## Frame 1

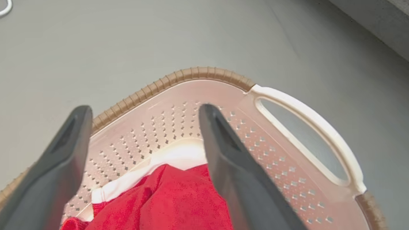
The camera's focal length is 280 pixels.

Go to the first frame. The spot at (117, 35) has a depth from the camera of 45.1 cm.
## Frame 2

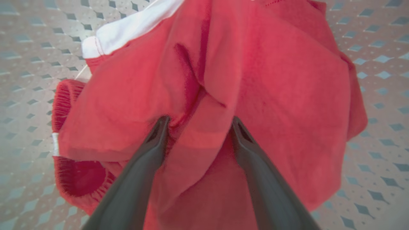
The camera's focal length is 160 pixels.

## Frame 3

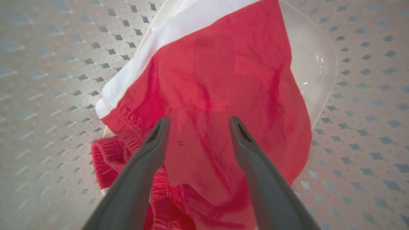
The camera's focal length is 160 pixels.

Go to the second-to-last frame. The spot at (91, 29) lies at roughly 12.8 cm from the camera.
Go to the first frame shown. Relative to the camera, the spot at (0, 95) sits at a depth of 38.8 cm.
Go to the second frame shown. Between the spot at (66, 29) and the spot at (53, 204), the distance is 13.8 cm.
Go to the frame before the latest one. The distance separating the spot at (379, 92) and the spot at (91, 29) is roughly 23.1 cm.
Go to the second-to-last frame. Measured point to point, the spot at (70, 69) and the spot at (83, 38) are 3.4 cm apart.
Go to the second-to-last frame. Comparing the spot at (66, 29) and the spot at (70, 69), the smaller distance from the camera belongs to the spot at (66, 29).
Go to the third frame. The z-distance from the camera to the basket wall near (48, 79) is 10.5 cm.
